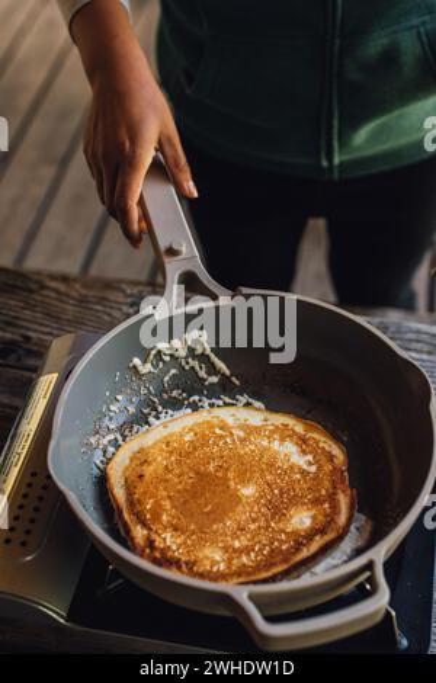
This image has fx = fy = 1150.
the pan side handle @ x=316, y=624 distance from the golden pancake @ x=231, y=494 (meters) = 0.16
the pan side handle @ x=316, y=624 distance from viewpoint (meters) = 0.70
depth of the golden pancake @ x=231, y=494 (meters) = 0.83
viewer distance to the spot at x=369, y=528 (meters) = 0.84
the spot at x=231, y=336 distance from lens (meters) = 0.93
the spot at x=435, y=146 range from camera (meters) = 1.06
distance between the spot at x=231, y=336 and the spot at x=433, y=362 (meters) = 0.19
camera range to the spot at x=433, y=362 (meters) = 1.00
